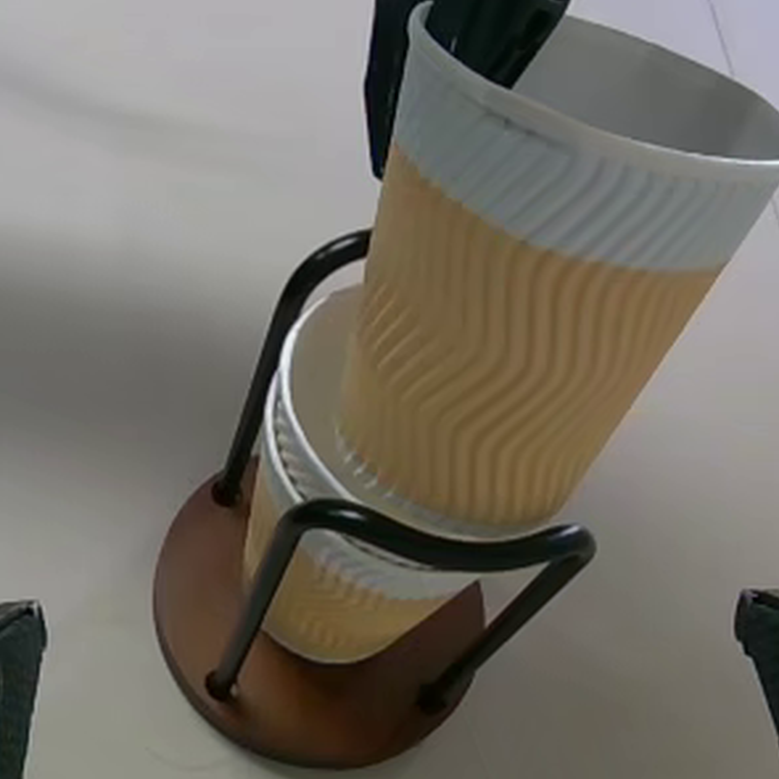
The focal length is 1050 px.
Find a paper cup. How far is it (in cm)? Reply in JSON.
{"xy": [561, 217], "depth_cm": 16.5}
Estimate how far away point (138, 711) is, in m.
0.298
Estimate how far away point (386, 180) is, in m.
0.191
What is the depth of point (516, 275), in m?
0.174
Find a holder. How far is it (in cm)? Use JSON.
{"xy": [297, 711], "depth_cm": 29.9}
